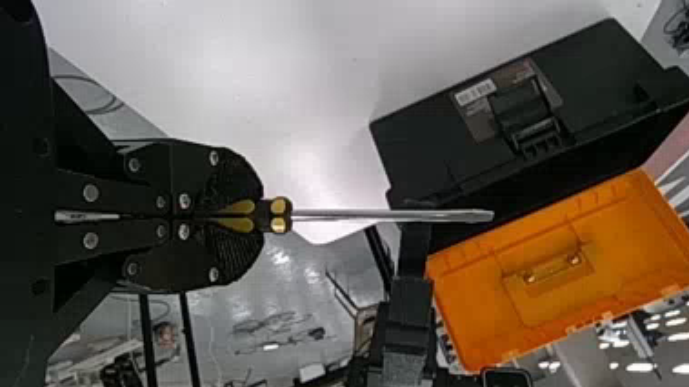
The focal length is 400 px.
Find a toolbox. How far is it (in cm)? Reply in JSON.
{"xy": [602, 253], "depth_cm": 58.1}
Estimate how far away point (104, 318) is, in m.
2.56
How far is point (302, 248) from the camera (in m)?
2.66
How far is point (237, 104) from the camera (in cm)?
40.1
